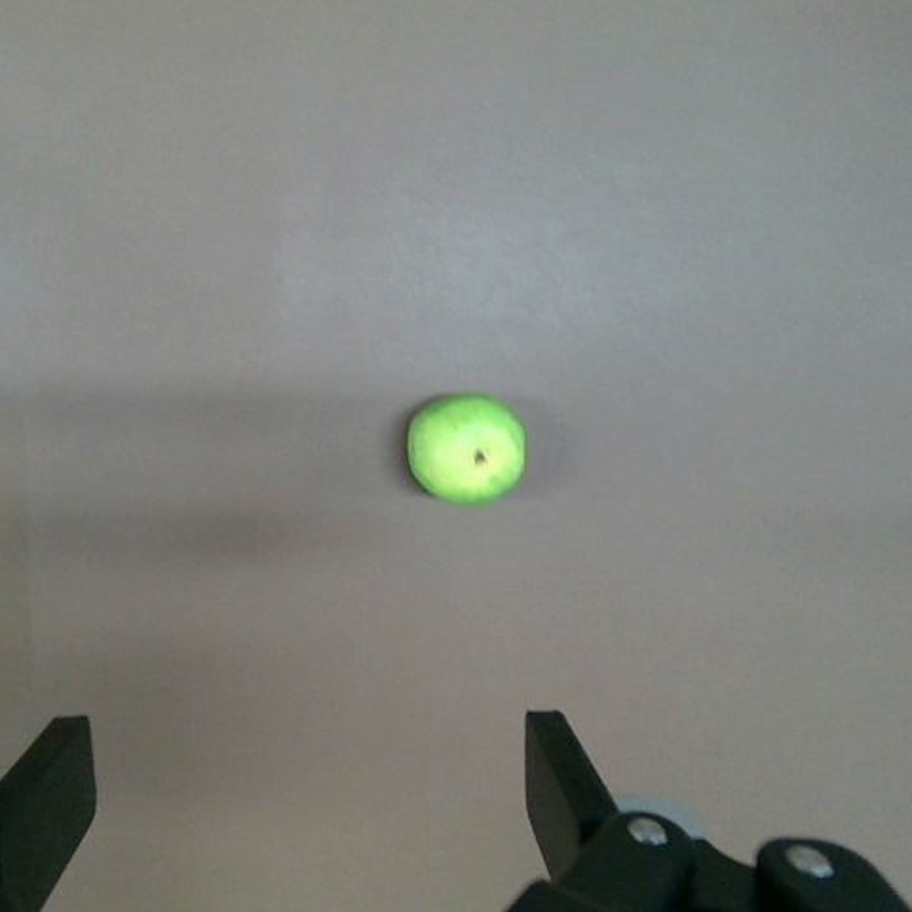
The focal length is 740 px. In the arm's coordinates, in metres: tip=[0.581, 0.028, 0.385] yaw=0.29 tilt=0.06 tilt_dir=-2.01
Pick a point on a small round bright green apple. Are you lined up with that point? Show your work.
Small round bright green apple: pixel (464, 437)
Going straight down, the gripper lands at: (359, 455)
Gap right in the picture ≈ 0.070 m
Gap up in the picture ≈ 0.021 m
Picture right, in the arm's axes = (cos(yaw), sin(yaw)) = (cos(0.29), sin(0.29)) = (0.958, 0.286)
Picture up, in the arm's axes = (-sin(yaw), cos(yaw)) = (-0.286, 0.958)
Move = gap right × picture right + gap up × picture up = 0.070 × (0.958, 0.286) + 0.021 × (-0.286, 0.958) = (0.061, 0.040) m
Goal = tip + move = (0.581, 0.028) + (0.061, 0.040) = (0.642, 0.068) m
Distance to move = √(0.061² + 0.040²) = 0.073 m
Lined up (within 0.02 m)? 0.073 ≥ 0.02, so no
